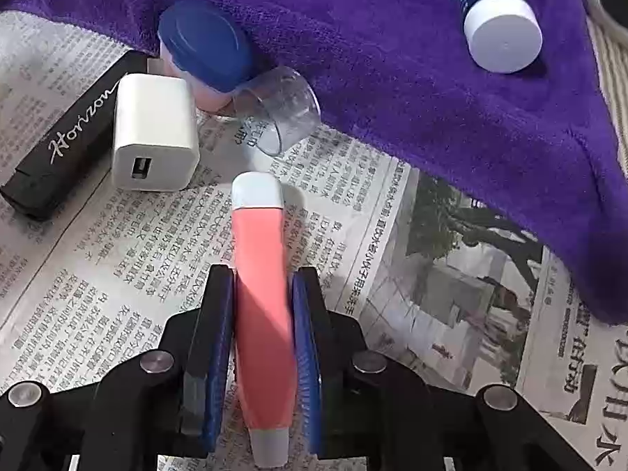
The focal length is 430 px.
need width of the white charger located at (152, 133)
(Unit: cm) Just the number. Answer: 2.6
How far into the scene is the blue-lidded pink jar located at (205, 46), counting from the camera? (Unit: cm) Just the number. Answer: 13.4
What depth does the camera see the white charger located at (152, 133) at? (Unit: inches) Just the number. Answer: 4.8
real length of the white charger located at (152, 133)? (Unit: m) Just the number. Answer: 0.038
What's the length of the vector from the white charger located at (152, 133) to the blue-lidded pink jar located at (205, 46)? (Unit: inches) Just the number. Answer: 1.4
